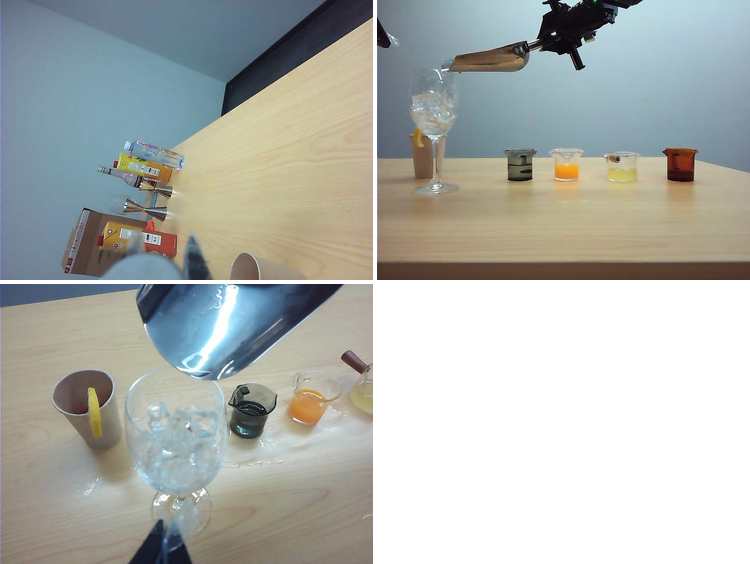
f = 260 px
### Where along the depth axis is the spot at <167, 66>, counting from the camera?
~2445mm

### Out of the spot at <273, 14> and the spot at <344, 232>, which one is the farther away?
The spot at <273, 14>

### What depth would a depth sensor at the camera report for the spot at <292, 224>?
~440mm

